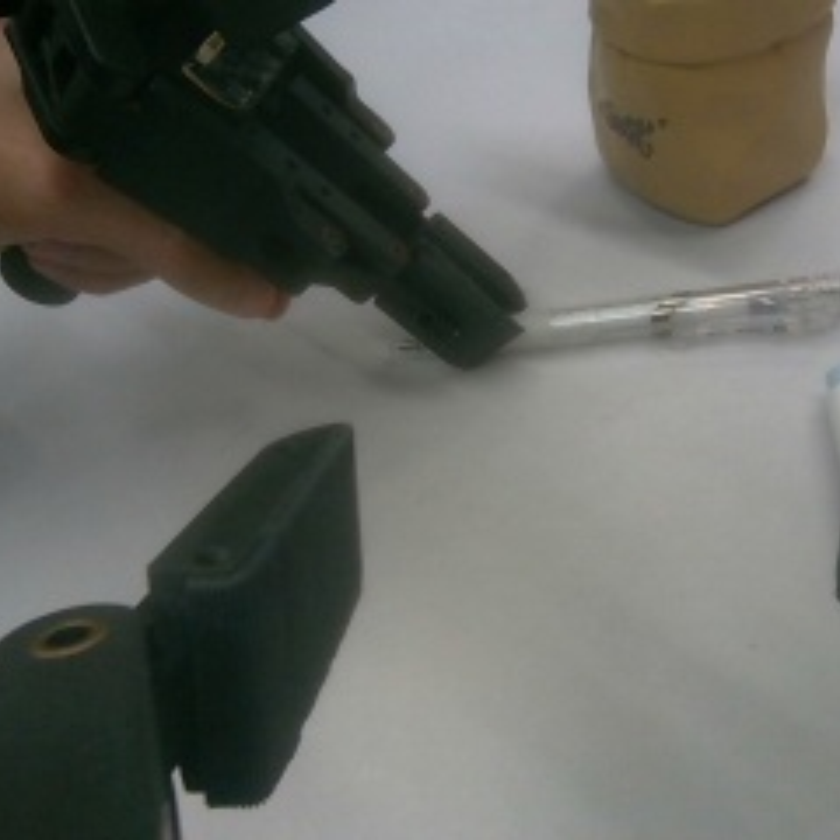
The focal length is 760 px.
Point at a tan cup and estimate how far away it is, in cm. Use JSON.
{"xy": [705, 64], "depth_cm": 22.2}
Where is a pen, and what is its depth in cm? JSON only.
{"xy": [796, 306], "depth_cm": 22.8}
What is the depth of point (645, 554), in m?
0.185
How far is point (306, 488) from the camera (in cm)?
8.1
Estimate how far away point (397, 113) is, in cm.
37.7
